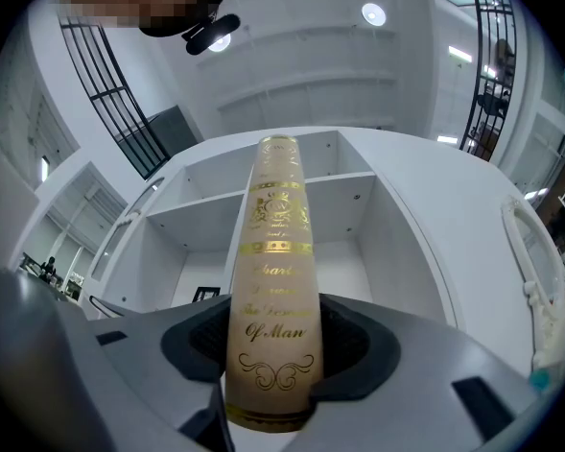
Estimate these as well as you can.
Q: Am I right that the surface at x=355, y=242 is closer to the camera than the surface at x=324, y=186, or not? Yes or no?
A: No
Q: Am I right that the surface at x=178, y=278 is closer to the camera than the surface at x=308, y=273, or not? Yes or no?
A: No
Q: Am I right that the surface at x=231, y=333 is closer to the camera than the surface at x=168, y=198, or not? Yes or no?
A: Yes
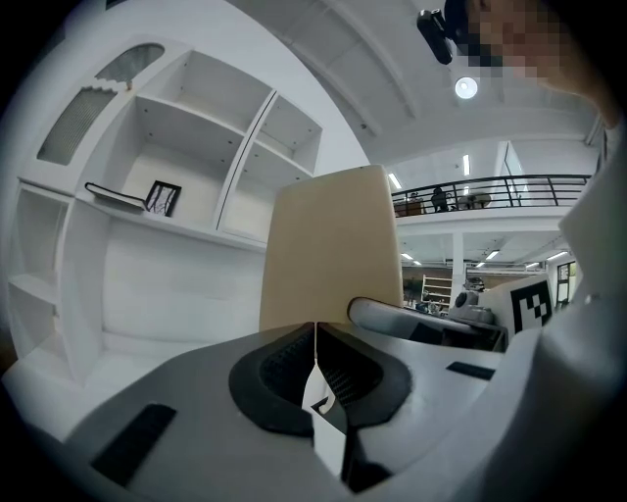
Q: Am I right that the surface at x=219, y=210 is closer to the camera than the surface at x=347, y=306, or not? Yes or no?
A: No
Q: Am I right that the surface at x=303, y=159 is closer to the camera than the surface at x=324, y=122, or not? Yes or no?
A: Yes
Q: Am I right that the surface at x=426, y=138 is closer to the camera than the surface at x=221, y=222, or not? Yes or no?
A: No
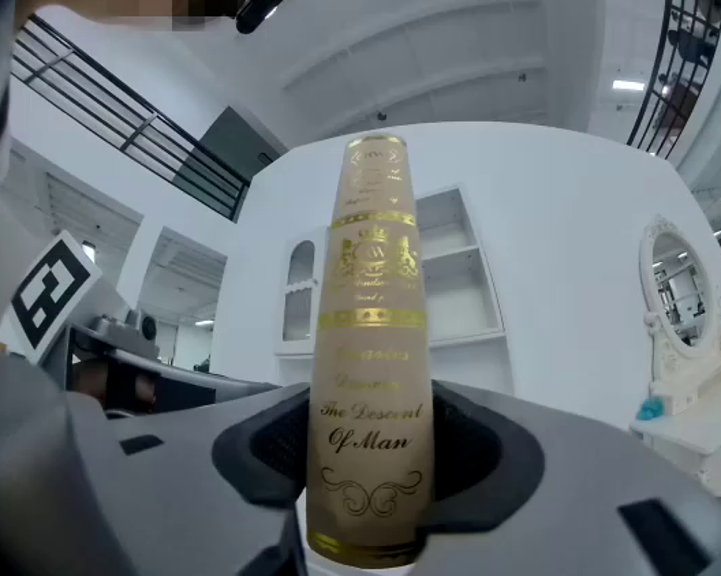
Q: Am I right that the surface at x=374, y=277 is closer to the camera than the surface at x=254, y=179, or not? Yes or no?
A: Yes
Q: Am I right that the surface at x=225, y=198 is closer to the camera than the surface at x=422, y=175, or not? Yes or no?
A: No
Q: Am I right that the surface at x=514, y=367 is closer to the camera than the surface at x=460, y=101, or not? Yes or no?
A: Yes
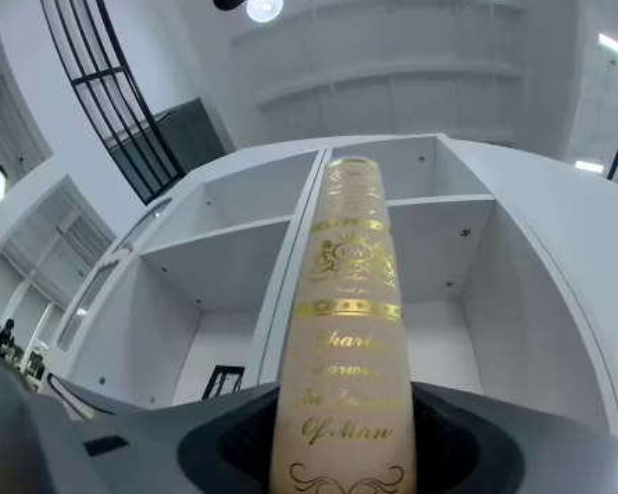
Q: Am I right that the surface at x=506, y=140 is closer to the camera than the surface at x=446, y=397, or not? Yes or no?
A: No
Q: Am I right that the surface at x=379, y=185 is closer to the camera than the surface at x=303, y=193, or not? Yes or no?
A: Yes
Q: Am I right that the surface at x=292, y=97 is closer to the camera than the surface at x=231, y=361, or not? Yes or no?
A: No
